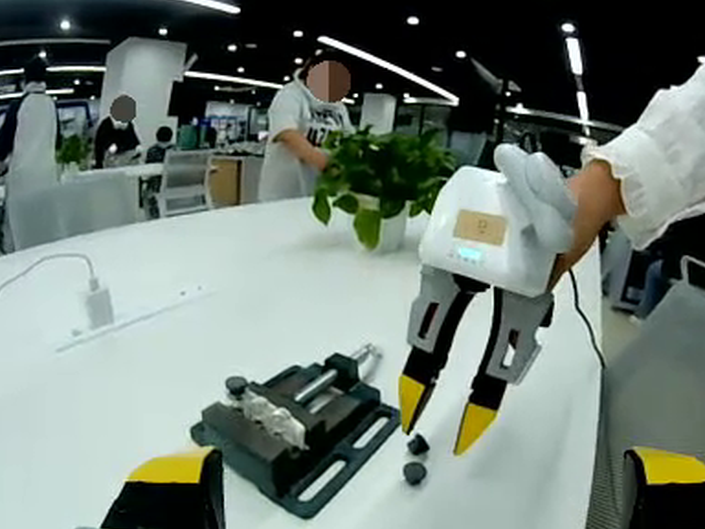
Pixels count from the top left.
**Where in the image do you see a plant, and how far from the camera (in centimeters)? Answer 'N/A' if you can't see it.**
(x=380, y=169), 84 centimetres

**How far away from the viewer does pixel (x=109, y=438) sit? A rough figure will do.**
27 centimetres

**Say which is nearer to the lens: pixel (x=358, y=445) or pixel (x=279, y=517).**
pixel (x=279, y=517)

